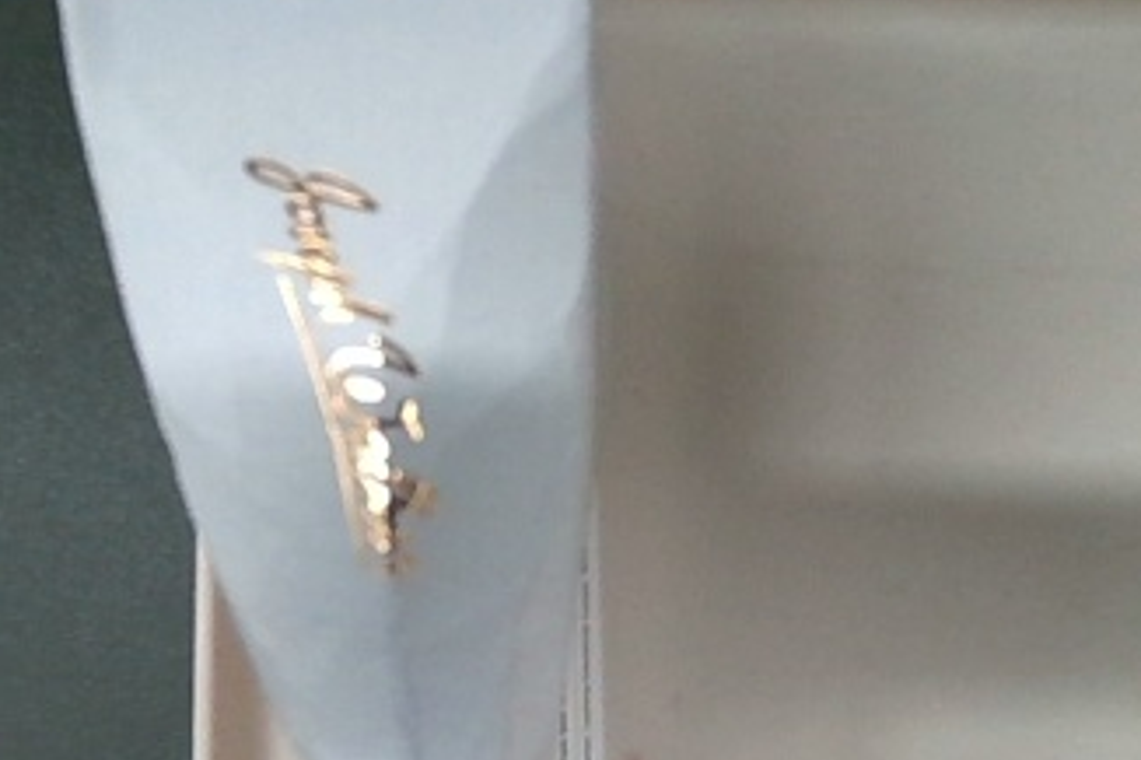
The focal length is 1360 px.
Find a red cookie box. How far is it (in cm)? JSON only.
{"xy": [348, 257], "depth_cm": 9.2}
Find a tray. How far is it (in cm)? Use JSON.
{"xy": [1111, 432], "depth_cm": 21.5}
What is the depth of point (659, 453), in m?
0.217
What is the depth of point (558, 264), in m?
0.097
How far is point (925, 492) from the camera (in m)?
0.216
